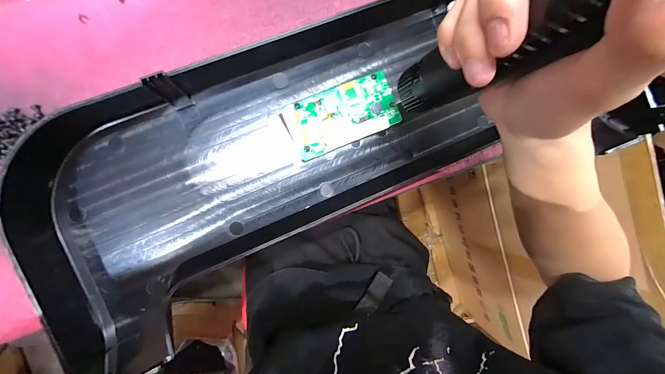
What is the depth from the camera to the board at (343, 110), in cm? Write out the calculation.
Opposite edges: (291, 136), (393, 94)
Physical size across the view ~ 9.6 cm
Size in pixels = sqrt((393 - 291)**2 + (136 - 94)**2) = 110 px
Focal length ~ 290 px
Depth = focal length * physical size / size in pixels = 290 * 9.6 / 110 = 25.3 cm
